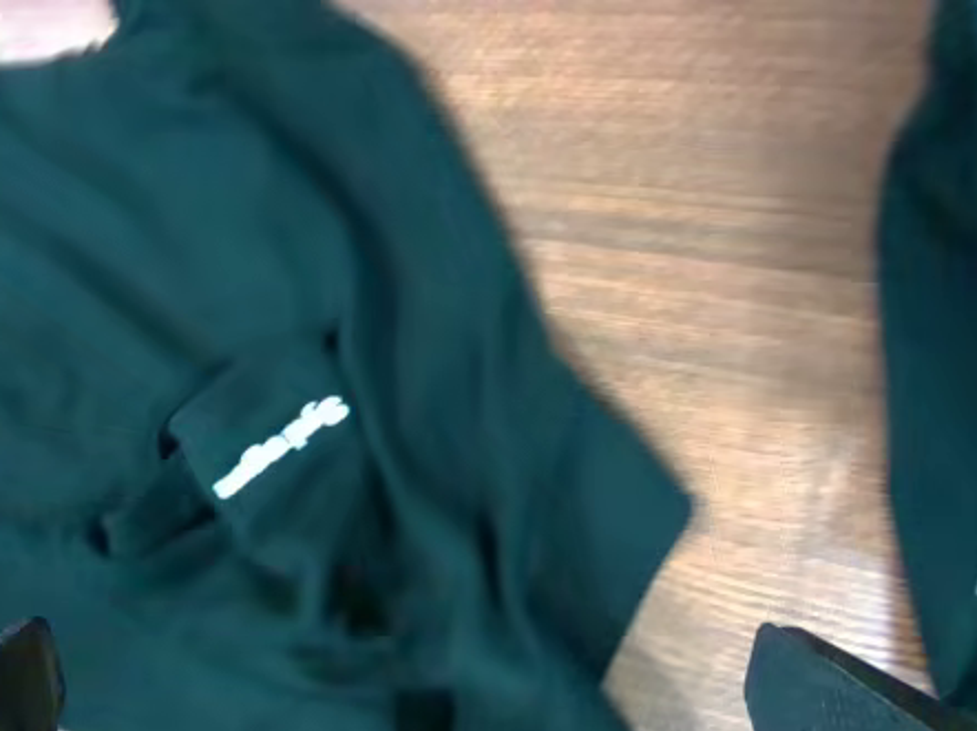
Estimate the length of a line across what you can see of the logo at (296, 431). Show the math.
Physical span ≈ 6.3 cm
Opposite edges: (212, 490), (343, 399)
Apparent span = sqrt((343 - 212)^2 + (490 - 399)^2) = 160 px
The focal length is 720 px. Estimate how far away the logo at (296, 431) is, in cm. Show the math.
Depth = focal length * physical span / apparent span = 720 * 6.3 / 160 = 28.4 cm
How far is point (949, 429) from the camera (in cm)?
22.7
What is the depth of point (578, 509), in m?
0.268
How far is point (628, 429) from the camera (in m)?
0.267
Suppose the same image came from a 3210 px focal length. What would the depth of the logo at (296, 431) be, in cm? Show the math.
Depth = focal length * physical span / apparent span = 3210 * 6.3 / 160 = 126.4 cm
